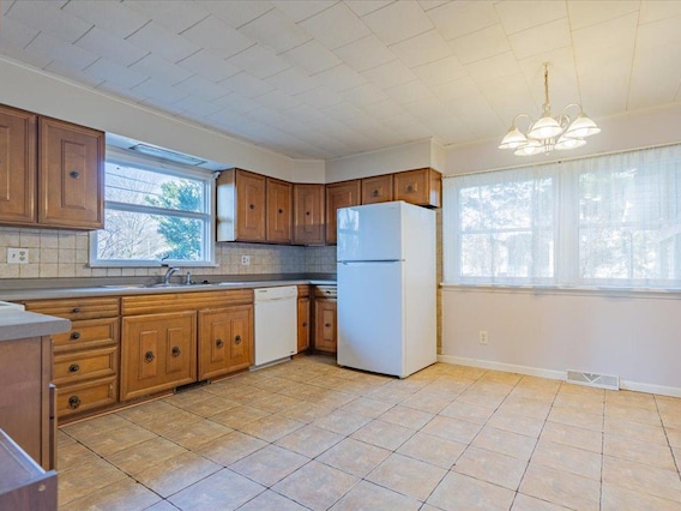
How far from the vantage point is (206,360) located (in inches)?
131

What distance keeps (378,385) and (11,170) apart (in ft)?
10.00

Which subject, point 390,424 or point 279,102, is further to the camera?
point 279,102

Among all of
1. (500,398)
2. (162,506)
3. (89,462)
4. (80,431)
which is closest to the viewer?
(162,506)

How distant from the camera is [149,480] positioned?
6.25ft

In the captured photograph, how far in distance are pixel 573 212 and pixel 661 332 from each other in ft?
3.86

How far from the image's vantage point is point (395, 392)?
3.13 metres

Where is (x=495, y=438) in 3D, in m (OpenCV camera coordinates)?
(0.94, 1.11, 2.29)

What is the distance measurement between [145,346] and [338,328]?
1.78 meters

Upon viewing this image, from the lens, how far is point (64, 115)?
2716 mm

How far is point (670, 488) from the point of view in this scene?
5.76 feet

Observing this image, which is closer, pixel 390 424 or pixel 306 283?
pixel 390 424

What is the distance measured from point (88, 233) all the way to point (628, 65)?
4.03 m

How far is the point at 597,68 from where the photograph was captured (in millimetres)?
2437

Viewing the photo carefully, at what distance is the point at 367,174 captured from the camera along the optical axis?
4297mm

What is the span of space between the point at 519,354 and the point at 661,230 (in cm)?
156

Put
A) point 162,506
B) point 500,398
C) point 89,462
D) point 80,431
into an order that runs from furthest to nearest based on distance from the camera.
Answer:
1. point 500,398
2. point 80,431
3. point 89,462
4. point 162,506

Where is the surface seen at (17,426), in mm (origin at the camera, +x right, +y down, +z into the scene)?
(-852, 451, 1038)

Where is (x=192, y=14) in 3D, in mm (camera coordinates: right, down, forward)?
(-762, -1242, 2001)

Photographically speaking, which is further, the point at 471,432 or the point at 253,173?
the point at 253,173

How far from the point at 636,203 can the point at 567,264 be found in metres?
0.71

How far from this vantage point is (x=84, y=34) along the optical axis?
218 cm

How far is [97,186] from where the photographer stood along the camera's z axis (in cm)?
288
